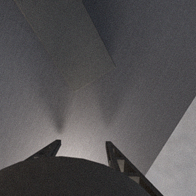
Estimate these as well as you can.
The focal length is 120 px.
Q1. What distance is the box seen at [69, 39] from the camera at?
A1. 9.5 centimetres.

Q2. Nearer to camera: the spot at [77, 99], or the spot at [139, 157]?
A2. The spot at [77, 99].

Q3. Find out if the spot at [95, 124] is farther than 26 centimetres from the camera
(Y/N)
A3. N.

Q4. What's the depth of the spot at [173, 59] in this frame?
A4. 13.9 centimetres.

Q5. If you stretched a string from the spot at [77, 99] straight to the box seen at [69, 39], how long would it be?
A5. 5.9 centimetres.

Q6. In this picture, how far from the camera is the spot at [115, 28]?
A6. 12.1 centimetres.

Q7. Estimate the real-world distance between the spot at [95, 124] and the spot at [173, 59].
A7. 11.2 centimetres.

